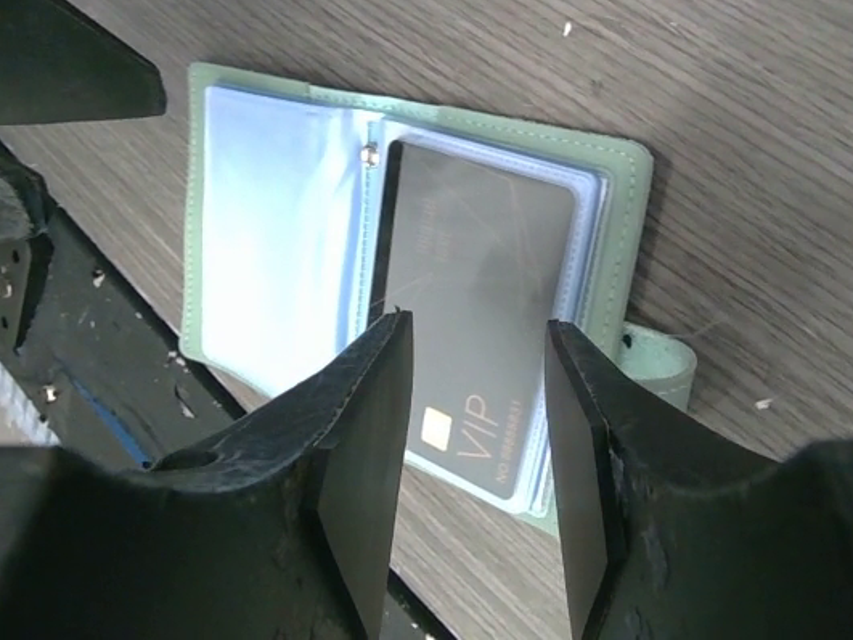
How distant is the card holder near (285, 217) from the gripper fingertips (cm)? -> 8.7 cm
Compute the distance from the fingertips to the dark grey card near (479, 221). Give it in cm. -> 3.0 cm
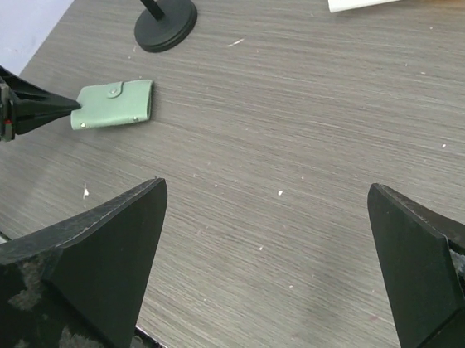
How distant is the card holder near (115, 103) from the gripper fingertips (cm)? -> 41.7 cm
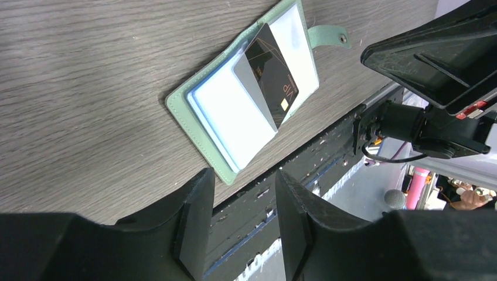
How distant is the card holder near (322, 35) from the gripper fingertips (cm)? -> 20.2 cm
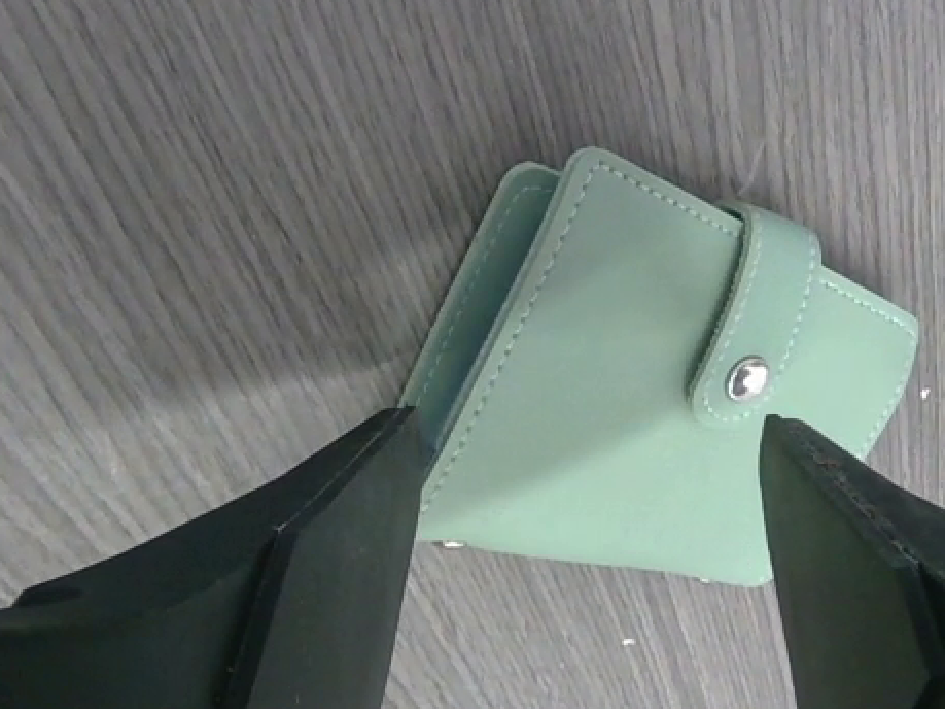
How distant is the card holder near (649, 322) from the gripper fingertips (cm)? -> 2.9 cm
